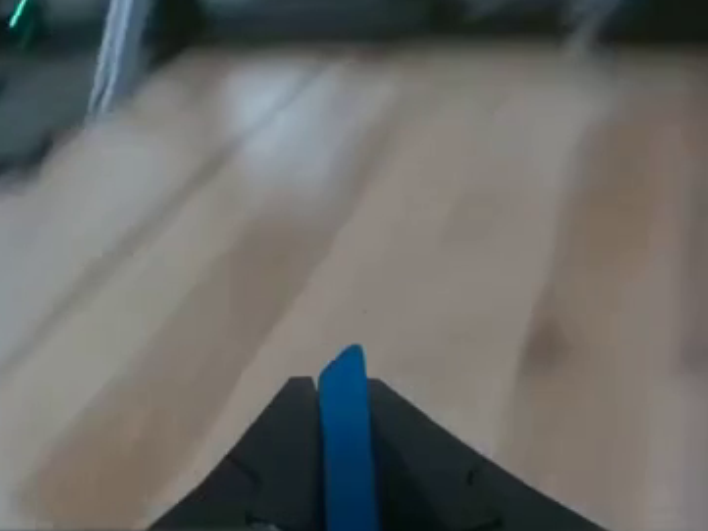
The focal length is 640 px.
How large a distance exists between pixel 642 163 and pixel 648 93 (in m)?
0.075

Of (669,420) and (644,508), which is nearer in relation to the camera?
(644,508)

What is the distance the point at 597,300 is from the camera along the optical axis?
22.7cm

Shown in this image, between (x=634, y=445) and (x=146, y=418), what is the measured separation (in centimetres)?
14.3

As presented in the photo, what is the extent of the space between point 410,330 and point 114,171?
210 mm

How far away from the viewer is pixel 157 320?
0.238 m

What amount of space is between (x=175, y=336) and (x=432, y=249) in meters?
0.106

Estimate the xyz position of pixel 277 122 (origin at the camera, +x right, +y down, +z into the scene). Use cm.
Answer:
(-4.6, -8.3, 37.2)

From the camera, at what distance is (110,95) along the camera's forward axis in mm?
443

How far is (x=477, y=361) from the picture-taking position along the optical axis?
0.683ft

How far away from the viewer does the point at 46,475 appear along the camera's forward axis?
18.2cm

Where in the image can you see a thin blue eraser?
[342,506]

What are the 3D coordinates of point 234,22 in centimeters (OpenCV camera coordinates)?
(-9.9, -19.8, 52.0)

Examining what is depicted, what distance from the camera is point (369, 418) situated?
0.297 feet

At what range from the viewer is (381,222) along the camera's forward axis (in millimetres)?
278

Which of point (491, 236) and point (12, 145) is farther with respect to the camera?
point (12, 145)

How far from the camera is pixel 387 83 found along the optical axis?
0.402 metres

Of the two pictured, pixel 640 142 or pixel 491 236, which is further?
pixel 640 142
